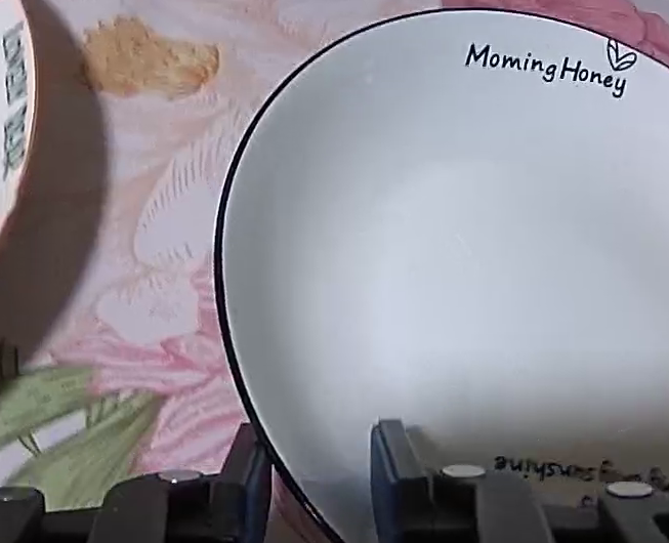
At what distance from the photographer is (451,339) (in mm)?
195

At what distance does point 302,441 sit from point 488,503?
6.5 cm

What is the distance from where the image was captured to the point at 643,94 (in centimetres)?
22.7

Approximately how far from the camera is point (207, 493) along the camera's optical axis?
4.15 inches

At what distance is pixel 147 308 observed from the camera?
20.1 cm

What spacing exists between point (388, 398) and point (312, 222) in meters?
0.046

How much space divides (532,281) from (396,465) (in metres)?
0.103

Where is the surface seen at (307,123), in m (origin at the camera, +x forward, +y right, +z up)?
(0.190, -0.007, 0.037)

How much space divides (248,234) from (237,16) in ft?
0.353

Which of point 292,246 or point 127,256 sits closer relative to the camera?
point 292,246

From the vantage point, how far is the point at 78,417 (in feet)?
0.607

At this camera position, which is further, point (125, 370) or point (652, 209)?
point (652, 209)

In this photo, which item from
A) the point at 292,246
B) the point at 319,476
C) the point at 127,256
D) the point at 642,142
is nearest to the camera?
the point at 319,476

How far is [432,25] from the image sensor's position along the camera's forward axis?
21.3 cm

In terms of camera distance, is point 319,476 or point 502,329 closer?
point 319,476

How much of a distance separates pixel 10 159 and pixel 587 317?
0.526 ft

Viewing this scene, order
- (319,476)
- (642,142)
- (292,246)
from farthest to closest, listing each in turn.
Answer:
1. (642,142)
2. (292,246)
3. (319,476)

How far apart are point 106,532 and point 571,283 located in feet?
0.526

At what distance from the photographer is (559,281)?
0.211 m

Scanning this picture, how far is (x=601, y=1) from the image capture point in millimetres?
294

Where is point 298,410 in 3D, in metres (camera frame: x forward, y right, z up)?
(0.163, -0.008, -0.030)

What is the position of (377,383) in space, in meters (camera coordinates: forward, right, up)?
(0.182, 0.010, -0.027)

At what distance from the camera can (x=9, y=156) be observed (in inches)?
7.04
